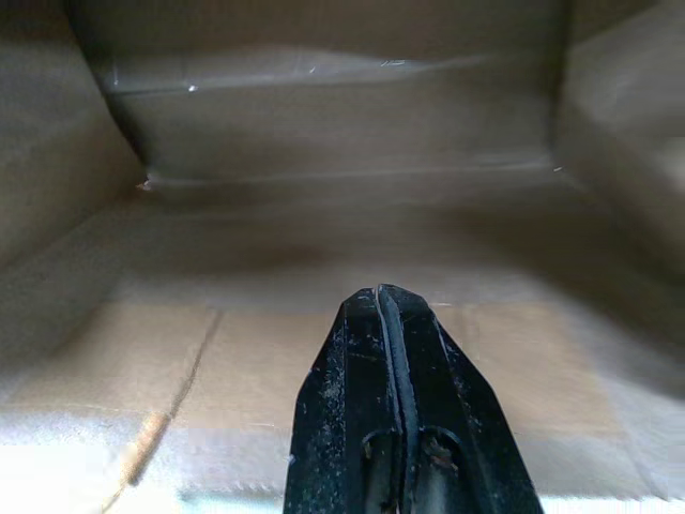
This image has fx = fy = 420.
- How much further from the lens than pixel [298, 469] is pixel [338, 125], in centimeters?
- Behind pixel [298, 469], at a greater camera distance, sits pixel [338, 125], by 22.3 centimeters.
- depth from camera for pixel [65, 62]
[centimeters]
- Along the camera's viewing axis, pixel [65, 62] is 25.0 centimeters out.
- How much further from the camera does pixel [292, 138] appear to be than pixel [615, 416], in centimeters?
- Taking pixel [615, 416] as the reference, pixel [292, 138] is farther away by 16.9 centimeters.
